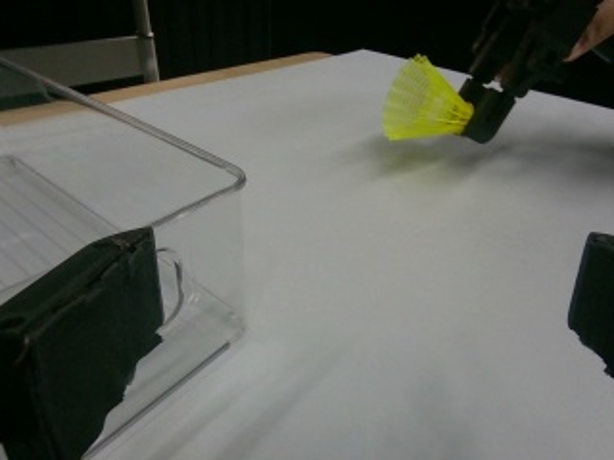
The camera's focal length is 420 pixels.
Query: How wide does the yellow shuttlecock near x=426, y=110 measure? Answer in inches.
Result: It measures about 2.3 in.
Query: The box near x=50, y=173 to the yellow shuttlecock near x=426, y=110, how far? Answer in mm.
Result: Roughly 268 mm.
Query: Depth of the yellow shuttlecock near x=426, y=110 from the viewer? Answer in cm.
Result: Approximately 31.6 cm.
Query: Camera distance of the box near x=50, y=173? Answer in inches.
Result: Somewhere near 10.8 in.
